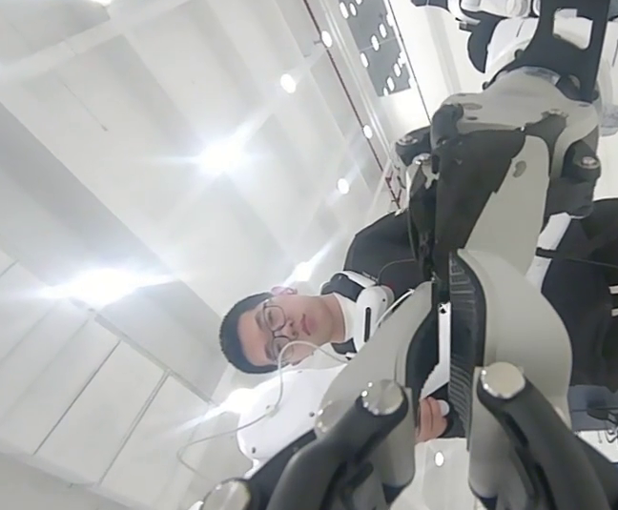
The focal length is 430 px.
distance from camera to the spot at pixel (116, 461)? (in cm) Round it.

I'd say 431 cm.

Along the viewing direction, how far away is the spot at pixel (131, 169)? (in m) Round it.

Approximately 4.69 m.

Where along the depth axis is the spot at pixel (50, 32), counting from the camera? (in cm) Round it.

About 453 cm from the camera.

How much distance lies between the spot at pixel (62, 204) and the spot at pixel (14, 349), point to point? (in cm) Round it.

It comes to 122 cm.

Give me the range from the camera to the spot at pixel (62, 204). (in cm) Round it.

The depth is 444 cm.

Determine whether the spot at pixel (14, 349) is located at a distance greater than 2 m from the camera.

Yep.

